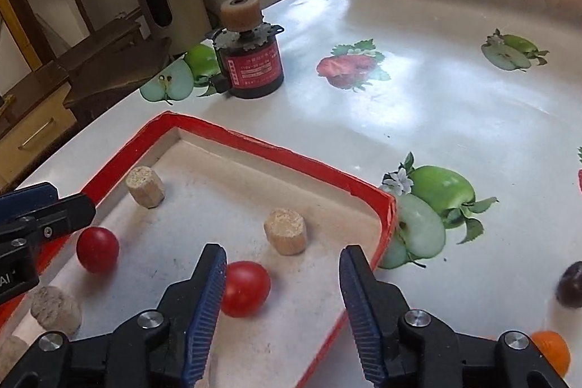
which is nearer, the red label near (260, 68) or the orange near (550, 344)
Going with the orange.
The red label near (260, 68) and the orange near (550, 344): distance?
About 29.5 cm.
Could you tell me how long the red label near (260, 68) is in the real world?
About 4.8 cm.
